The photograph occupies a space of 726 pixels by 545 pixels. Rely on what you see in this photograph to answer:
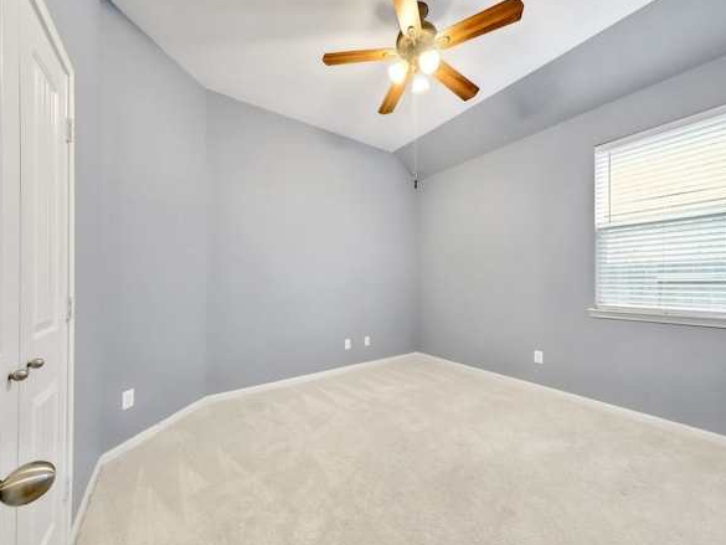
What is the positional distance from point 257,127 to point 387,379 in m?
2.97

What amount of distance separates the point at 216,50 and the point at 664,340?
4.04m

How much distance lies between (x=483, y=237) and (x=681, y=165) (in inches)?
65.7

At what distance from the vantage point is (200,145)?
2.73m

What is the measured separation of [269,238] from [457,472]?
2.54m

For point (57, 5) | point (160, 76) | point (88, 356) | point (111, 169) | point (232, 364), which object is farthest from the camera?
point (232, 364)

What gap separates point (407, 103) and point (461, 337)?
2.69m

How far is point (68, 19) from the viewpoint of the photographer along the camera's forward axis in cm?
132

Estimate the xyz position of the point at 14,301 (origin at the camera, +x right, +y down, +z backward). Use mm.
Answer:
(-876, 72, -772)

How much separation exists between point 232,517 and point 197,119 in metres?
2.92

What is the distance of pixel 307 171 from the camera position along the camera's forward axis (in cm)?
339

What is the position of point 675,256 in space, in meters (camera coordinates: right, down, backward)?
(2.35, -0.12, -2.28)

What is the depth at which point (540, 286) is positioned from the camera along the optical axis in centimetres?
305

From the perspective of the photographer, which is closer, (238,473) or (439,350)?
(238,473)

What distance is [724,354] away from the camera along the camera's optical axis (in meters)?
2.04

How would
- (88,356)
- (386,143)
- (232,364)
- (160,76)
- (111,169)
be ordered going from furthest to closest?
(386,143)
(232,364)
(160,76)
(111,169)
(88,356)

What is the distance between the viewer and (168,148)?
2399 mm

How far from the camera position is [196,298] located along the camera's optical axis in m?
2.65

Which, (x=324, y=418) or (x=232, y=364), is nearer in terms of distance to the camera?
(x=324, y=418)

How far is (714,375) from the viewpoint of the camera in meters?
2.08

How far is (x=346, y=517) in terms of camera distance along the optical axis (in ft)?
4.75

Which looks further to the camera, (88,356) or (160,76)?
(160,76)

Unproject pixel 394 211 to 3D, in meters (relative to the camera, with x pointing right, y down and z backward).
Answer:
(0.43, -0.83, -4.18)
